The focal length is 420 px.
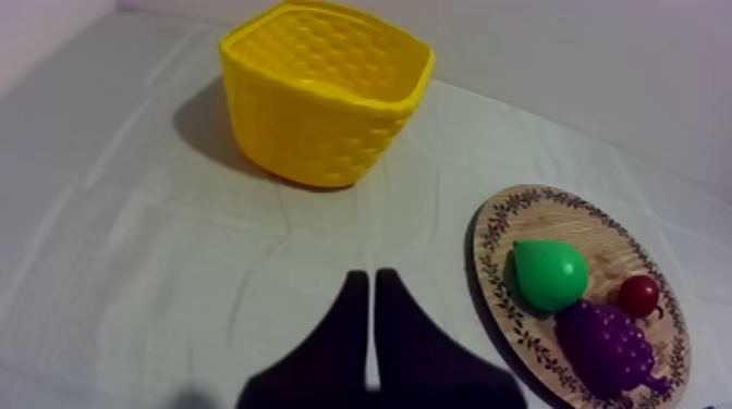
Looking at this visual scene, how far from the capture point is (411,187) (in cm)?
47.2

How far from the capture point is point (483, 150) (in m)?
0.572

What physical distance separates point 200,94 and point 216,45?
147 mm

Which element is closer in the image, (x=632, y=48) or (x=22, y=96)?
(x=22, y=96)

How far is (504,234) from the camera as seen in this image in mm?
439

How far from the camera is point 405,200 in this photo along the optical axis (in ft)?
1.482

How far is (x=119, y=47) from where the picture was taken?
50.5 centimetres

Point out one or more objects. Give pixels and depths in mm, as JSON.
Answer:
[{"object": "board", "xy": [606, 242], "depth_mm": 491}, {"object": "basket", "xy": [320, 97], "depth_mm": 332}]

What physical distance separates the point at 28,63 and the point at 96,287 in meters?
0.385

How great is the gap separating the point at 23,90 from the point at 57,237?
10.47 inches

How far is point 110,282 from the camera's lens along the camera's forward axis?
0.279 m

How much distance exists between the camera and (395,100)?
1.607 feet

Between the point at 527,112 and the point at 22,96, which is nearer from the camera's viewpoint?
the point at 22,96

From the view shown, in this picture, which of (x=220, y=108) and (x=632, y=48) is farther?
(x=632, y=48)

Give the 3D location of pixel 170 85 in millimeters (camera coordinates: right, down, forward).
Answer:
(-246, -154, 475)

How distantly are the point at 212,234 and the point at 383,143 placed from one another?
17.6 centimetres

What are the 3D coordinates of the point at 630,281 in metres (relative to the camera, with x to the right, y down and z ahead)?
(0.302, 0.084, 0.407)

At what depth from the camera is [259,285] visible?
323mm
